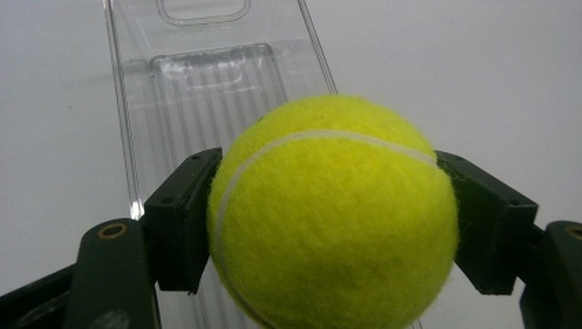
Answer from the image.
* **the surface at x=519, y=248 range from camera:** 2.7 inches
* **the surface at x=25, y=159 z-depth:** 7.7 inches
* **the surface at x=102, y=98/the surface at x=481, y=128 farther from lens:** the surface at x=481, y=128
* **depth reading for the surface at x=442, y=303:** 7.9 inches
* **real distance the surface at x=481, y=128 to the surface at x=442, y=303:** 5.8 inches
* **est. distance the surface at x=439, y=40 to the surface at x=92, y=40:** 11.5 inches
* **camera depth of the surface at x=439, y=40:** 10.7 inches
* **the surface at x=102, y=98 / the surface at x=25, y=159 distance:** 2.5 inches
